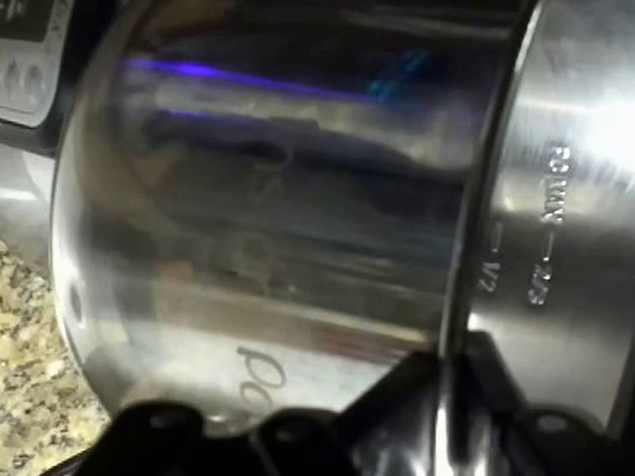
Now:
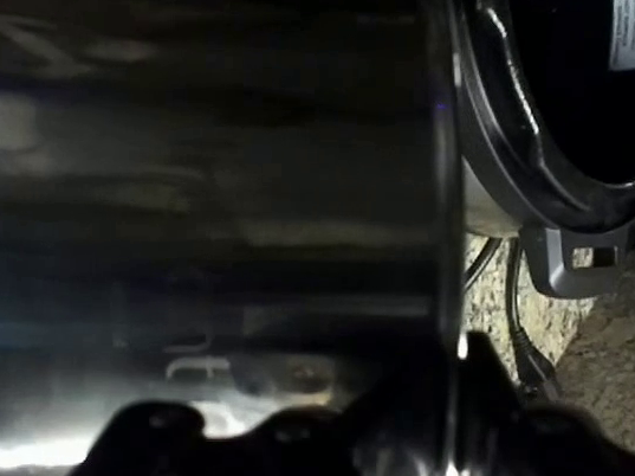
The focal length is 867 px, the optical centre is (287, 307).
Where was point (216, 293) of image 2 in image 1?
moved
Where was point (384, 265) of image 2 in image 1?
moved
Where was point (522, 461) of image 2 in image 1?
on the gripper
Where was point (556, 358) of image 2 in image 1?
out of view
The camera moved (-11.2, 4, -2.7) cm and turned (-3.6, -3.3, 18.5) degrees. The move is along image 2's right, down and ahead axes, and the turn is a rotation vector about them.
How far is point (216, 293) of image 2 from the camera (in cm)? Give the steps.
Match in image 1: it moved, so can't triangulate
Depth by eye: about 14.7 cm
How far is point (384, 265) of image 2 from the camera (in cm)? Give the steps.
Match in image 1: it moved, so can't triangulate
Depth by eye: about 14.7 cm
